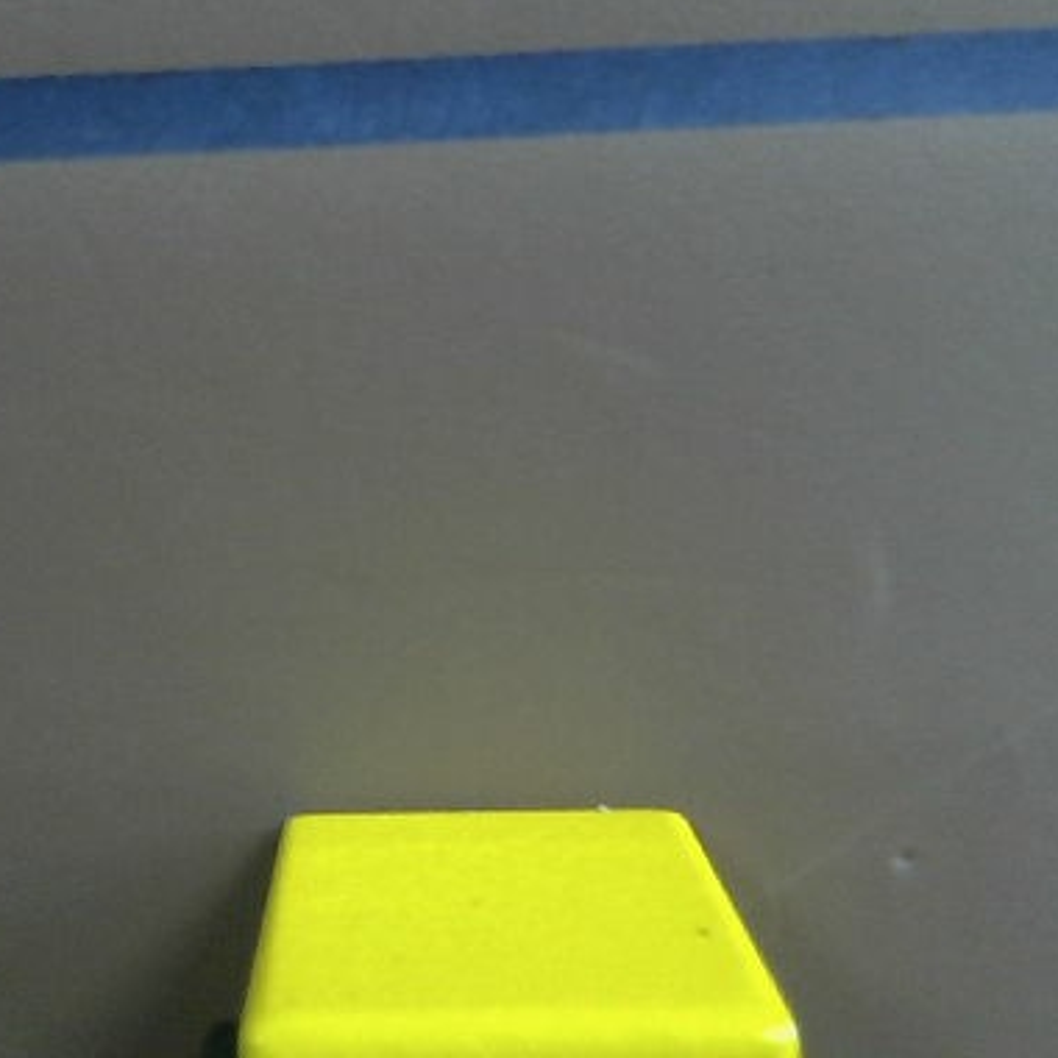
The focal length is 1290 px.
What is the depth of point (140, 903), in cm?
16.2
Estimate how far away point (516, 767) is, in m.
0.161
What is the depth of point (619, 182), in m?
0.155
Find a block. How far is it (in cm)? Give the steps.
Pixel: (427, 934)
Edges: (263, 934), (747, 934)
Size in the image = 747 - 263 = 484 px
Actual size ≈ 4.9 cm
Depth = focal length · actual size / size in the image = 1290 · 4.9 / 484 = 13.1 cm
